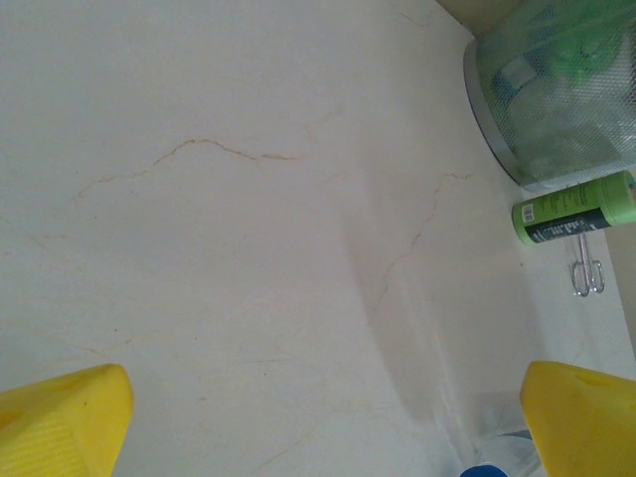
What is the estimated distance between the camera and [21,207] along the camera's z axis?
0.152 meters

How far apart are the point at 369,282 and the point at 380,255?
0.024 metres

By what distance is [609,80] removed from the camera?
0.342m

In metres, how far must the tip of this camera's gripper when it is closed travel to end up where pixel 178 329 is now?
0.107

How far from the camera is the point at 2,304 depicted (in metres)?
0.141

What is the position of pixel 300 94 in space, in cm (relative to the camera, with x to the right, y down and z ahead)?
(-1.2, -9.8, 26.7)

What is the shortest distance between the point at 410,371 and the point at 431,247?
10.2 centimetres

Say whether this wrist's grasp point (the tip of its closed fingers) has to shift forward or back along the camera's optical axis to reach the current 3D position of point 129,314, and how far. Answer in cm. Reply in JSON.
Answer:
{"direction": "forward", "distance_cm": 7.3}

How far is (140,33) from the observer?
202mm

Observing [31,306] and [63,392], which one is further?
[31,306]

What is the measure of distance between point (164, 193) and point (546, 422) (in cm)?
17.4

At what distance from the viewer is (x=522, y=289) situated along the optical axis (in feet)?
1.321

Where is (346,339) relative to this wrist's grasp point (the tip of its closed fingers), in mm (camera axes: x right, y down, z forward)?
(15, 27, 145)

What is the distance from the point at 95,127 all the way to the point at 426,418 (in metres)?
0.262

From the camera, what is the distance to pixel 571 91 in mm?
364

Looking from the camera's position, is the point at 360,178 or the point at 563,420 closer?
the point at 563,420

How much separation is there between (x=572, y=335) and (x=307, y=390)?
0.392m

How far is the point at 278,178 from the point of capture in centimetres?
23.7

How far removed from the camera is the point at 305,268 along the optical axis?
23.2 cm

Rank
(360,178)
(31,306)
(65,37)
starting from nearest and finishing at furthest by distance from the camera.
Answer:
(31,306), (65,37), (360,178)

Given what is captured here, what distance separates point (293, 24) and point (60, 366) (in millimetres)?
257

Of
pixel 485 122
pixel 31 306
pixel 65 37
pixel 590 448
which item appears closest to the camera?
pixel 590 448

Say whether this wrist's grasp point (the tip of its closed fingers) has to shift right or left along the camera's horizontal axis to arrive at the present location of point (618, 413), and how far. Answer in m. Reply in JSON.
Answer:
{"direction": "right", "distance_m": 0.049}

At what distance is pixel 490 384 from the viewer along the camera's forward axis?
0.323 m

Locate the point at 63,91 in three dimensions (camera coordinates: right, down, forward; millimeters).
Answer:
(-113, -65, 172)

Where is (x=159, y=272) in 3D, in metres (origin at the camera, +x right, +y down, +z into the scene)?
(-0.073, 0.016, 0.179)

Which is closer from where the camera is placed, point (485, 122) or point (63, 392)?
point (63, 392)
